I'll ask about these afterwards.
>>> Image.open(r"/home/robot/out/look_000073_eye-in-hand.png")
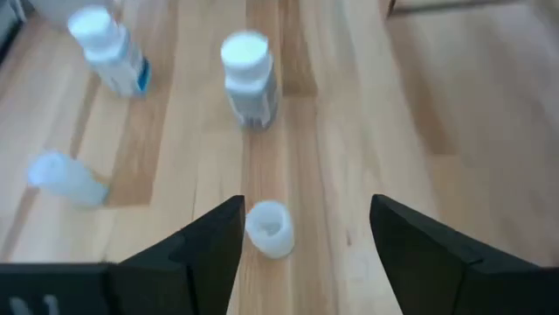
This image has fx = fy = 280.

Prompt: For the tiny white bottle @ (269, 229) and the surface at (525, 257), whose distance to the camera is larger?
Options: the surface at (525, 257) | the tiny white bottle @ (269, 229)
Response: the surface at (525, 257)

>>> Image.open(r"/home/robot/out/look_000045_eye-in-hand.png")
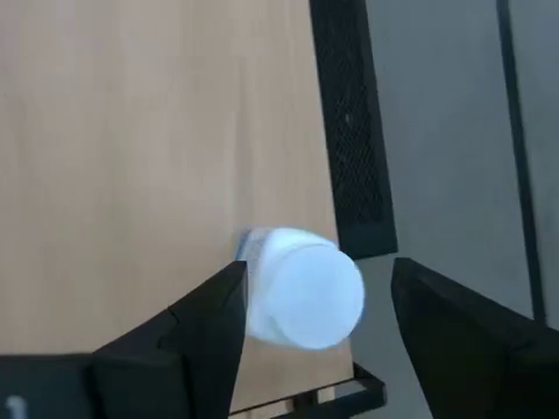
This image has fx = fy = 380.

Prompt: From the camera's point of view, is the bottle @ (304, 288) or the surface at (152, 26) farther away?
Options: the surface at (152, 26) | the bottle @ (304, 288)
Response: the surface at (152, 26)

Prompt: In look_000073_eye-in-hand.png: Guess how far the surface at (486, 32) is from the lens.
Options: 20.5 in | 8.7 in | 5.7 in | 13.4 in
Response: 13.4 in

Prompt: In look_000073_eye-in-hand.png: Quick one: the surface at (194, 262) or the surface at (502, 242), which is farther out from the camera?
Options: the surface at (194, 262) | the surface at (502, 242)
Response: the surface at (502, 242)

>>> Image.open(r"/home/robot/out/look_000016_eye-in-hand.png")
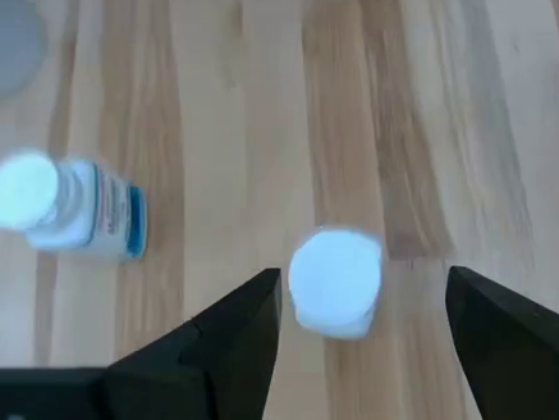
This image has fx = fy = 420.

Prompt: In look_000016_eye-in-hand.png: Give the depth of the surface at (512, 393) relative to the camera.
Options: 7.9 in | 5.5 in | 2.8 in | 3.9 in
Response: 2.8 in

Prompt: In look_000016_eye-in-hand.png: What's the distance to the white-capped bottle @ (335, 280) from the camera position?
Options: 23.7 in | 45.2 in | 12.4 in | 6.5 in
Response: 6.5 in

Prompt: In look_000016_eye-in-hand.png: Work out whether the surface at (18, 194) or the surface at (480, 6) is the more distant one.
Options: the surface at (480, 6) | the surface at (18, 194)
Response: the surface at (480, 6)

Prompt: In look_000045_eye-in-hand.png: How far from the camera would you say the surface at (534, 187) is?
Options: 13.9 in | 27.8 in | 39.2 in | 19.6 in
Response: 39.2 in

